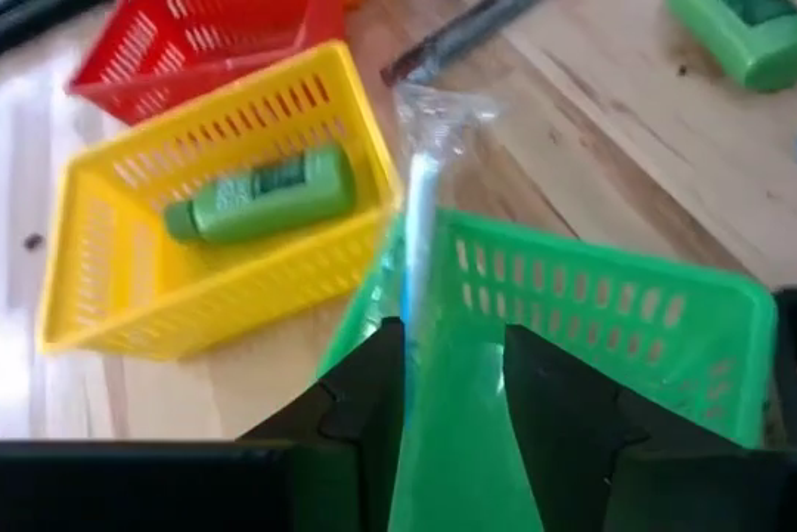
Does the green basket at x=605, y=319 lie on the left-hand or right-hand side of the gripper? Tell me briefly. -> Right, that's it.
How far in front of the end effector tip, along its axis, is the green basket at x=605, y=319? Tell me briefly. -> Something like 5.3 cm.
